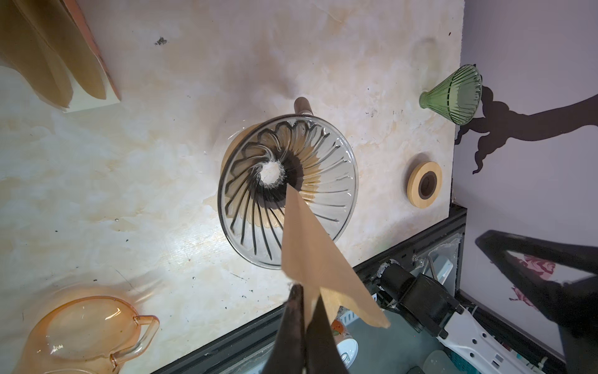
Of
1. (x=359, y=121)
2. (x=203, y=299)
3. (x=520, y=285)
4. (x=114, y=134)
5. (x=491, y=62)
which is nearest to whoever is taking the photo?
(x=520, y=285)

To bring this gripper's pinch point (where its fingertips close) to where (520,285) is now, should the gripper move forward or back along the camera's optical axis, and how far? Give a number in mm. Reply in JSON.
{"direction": "forward", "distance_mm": 51}

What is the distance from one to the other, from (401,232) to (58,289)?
1.917 feet

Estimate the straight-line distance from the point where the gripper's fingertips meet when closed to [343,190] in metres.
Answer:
0.104

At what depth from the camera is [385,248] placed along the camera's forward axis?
1.598 ft

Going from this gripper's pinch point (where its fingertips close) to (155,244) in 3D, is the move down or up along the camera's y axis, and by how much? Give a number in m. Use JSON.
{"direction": "down", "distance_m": 0.032}

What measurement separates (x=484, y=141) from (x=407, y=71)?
0.987 ft

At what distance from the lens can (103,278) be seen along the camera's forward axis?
0.862 ft

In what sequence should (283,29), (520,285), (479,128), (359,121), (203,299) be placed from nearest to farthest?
(520,285)
(283,29)
(203,299)
(359,121)
(479,128)

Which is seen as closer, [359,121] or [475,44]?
[359,121]

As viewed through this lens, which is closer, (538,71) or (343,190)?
(343,190)

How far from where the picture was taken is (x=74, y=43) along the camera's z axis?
16.9cm

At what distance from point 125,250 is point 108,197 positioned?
0.067 metres

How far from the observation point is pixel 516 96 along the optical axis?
0.450m

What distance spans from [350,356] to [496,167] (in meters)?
0.532

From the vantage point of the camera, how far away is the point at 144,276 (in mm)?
282

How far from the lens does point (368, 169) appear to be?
416 millimetres

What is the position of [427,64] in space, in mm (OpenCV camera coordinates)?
(255, -216, 426)

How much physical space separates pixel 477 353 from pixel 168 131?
0.536 meters

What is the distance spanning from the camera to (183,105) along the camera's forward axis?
262 millimetres

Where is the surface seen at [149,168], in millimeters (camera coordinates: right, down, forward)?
(-190, -12, 260)

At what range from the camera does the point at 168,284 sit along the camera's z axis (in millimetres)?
297

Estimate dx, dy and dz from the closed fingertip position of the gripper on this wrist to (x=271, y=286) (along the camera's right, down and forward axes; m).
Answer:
(-0.055, 0.129, 0.280)

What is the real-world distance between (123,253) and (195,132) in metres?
0.170

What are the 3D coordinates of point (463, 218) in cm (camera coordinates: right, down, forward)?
(46.8, 11.0, 60.7)

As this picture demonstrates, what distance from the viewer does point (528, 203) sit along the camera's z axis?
47.9cm

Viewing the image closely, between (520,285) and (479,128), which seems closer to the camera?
(520,285)
